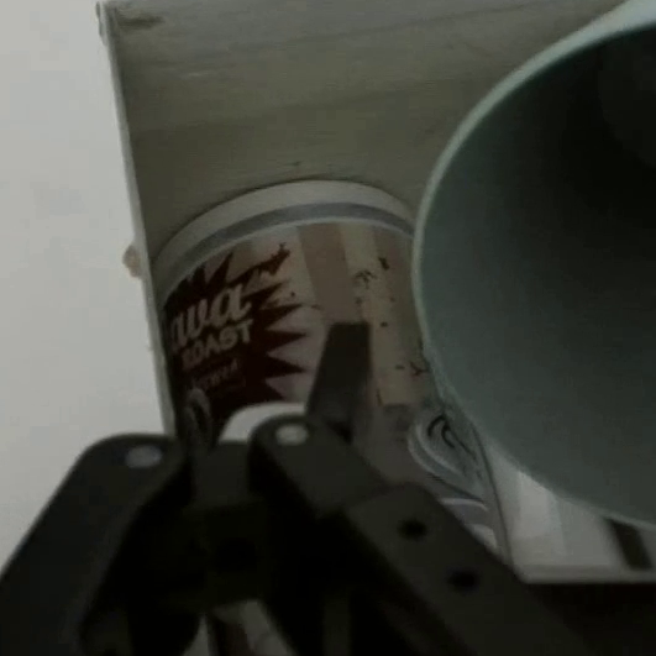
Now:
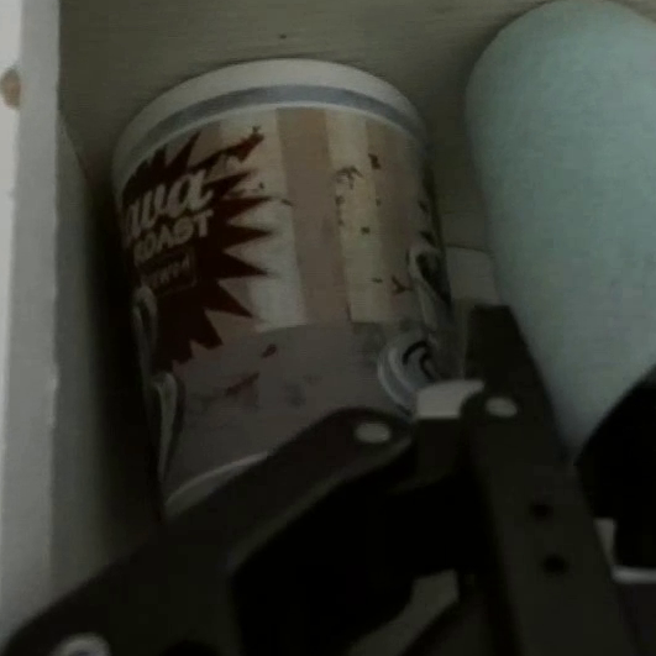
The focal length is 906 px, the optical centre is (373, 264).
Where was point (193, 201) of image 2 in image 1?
[234, 312]
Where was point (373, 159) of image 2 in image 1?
[383, 262]
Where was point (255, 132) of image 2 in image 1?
[281, 248]
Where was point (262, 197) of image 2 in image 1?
[295, 304]
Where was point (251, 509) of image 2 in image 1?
on the gripper
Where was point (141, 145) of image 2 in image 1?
[179, 265]
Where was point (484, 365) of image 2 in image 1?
on the gripper
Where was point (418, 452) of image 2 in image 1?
on the gripper
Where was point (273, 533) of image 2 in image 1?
on the gripper
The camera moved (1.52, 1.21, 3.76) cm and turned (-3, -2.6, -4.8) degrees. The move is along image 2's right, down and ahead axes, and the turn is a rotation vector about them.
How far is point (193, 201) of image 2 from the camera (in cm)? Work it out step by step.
In image 1: (234, 312)
Lens distortion: small
Corrected for the turn = (234, 312) rotated by (3, 2.6, 4.8) degrees = (274, 254)
Disparity in x = 274 − 193 = 81 px
Pixels from centre = 274 − 373 = -99 px
Depth = (focal length × move right − pixels from centre × move ahead) / disparity = (906 × 1.52 − (-99) × 3.76) / 81 = (1377.12 − (-372.24)) / 81 = 1749.36 / 81 = 21.6 cm
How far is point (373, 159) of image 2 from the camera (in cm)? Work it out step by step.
In image 1: (383, 262)
Lens distortion: small
Corrected for the turn = (383, 262) rotated by (3, 2.6, 4.8) degrees = (426, 217)
Disparity in y = 217 − 159 = 58 px
Pixels from centre = 217 − 264 = -47 px
Depth = (focal length × move down − pixels from centre × move ahead) / disparity = (906 × 1.21 − (-47) × 3.76) / 58 = (1096.26 − (-176.72)) / 58 = 1272.98 / 58 = 21.9 cm
